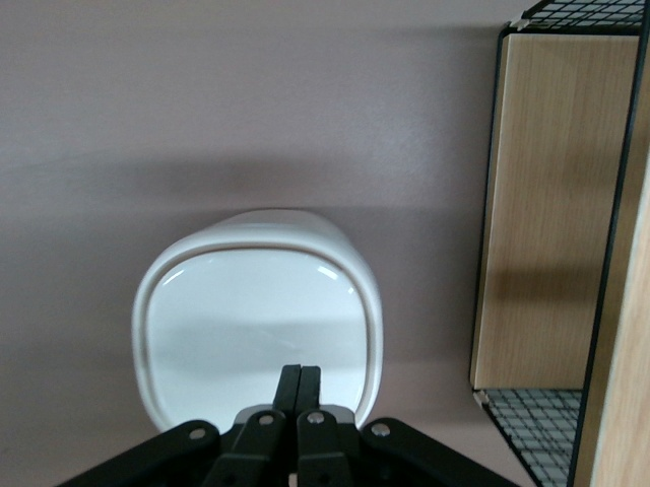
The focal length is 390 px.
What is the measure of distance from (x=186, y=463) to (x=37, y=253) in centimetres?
32.6

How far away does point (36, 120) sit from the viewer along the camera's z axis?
0.313 metres

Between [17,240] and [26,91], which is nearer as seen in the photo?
[26,91]

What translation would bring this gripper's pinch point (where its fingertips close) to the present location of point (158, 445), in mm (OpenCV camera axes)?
(-33, -2, -57)

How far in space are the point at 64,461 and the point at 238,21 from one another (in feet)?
1.410

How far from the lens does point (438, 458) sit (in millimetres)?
90

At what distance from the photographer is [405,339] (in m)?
0.358

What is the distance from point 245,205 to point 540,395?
0.312 metres

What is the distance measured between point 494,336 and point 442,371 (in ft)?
0.198

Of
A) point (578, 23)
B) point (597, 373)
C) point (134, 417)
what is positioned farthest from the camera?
point (134, 417)

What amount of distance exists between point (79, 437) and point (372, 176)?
0.367 m

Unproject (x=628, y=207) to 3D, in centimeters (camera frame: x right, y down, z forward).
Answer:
(13.4, -1.7, 17.4)

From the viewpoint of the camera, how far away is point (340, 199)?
331mm

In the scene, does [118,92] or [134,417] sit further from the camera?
[134,417]

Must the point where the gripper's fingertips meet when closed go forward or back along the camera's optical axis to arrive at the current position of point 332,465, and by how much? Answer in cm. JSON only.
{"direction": "back", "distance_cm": 7.4}

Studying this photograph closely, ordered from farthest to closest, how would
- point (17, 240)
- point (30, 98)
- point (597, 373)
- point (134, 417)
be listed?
point (134, 417) > point (17, 240) > point (30, 98) > point (597, 373)

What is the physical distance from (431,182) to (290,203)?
0.120 metres

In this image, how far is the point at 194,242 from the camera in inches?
7.84

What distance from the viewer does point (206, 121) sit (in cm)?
31.6

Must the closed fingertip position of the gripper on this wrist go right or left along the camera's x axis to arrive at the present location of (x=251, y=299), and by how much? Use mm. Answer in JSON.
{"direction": "left", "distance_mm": 30}

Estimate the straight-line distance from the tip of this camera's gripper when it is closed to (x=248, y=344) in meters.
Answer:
0.060

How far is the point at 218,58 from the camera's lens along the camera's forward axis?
0.308 metres

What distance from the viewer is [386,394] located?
36.8cm

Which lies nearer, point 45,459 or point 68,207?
point 68,207

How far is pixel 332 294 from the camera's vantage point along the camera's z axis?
0.203m

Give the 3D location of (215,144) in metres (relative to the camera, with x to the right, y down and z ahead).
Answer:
(-0.093, -0.082, 0.320)

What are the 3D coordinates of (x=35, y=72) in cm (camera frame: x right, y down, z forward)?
(-23.3, -13.6, 30.6)
